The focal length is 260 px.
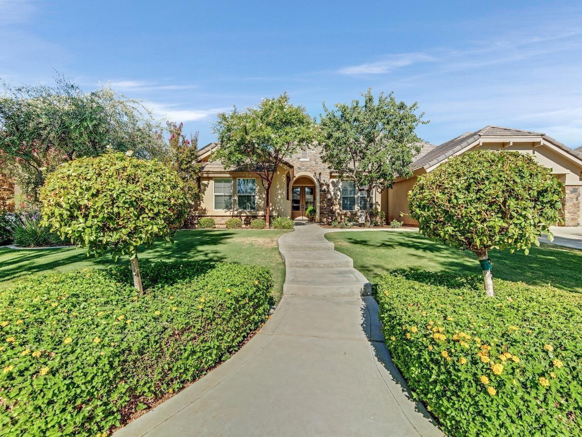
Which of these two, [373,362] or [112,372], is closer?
[112,372]

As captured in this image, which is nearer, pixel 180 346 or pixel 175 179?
pixel 180 346

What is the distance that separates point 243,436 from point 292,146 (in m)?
13.0

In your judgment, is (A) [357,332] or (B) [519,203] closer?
(B) [519,203]

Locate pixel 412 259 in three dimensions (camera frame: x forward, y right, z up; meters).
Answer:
(7.69, 3.61, -1.22)

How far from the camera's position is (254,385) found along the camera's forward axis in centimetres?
276

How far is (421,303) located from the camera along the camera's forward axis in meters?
3.07

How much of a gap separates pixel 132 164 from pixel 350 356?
3.79 metres

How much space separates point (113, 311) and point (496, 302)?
4.38 meters

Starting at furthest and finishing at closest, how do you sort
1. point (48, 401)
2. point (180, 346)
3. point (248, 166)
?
1. point (248, 166)
2. point (180, 346)
3. point (48, 401)

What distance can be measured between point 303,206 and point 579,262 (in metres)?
17.3

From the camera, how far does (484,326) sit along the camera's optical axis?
2420 millimetres

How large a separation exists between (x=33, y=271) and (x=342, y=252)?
26.5 ft

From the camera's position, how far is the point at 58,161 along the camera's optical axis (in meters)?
10.4

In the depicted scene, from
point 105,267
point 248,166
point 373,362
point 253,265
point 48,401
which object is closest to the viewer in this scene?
point 48,401

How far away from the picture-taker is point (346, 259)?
22.9 ft

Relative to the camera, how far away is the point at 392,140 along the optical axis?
47.4ft

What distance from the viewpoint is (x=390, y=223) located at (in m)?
17.7

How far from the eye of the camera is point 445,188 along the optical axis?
342 cm

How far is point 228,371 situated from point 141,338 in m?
1.11

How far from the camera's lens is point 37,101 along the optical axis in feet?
30.8

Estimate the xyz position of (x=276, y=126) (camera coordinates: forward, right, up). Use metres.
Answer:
(13.29, -0.70, 4.62)

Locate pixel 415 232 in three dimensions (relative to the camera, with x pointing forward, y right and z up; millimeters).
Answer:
(12951, 6244, -703)
